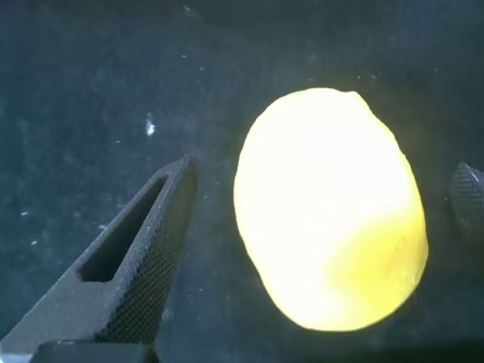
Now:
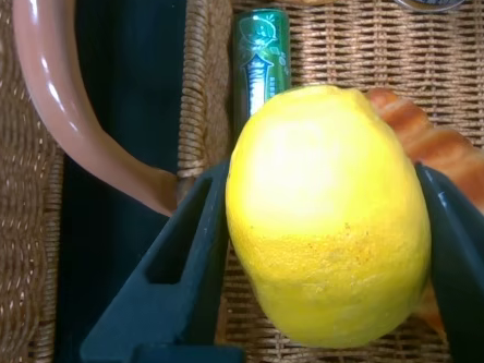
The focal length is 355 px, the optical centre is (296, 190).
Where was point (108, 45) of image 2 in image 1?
out of view
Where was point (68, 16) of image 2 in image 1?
out of view
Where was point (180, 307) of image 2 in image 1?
on the gripper
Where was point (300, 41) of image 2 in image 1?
out of view
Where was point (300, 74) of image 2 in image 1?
out of view
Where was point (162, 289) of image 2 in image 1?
on the gripper
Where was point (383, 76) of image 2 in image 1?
out of view
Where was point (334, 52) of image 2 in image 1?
out of view
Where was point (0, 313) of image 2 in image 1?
out of view
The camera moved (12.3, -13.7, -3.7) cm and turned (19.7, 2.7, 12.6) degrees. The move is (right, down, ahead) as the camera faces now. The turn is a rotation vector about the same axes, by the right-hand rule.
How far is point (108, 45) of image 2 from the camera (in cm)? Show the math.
Same point in image 1: out of view, so can't triangulate
Depth ≈ 21.7 cm
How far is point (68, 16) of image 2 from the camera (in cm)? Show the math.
Same point in image 1: out of view, so can't triangulate
Depth ≈ 8.9 cm
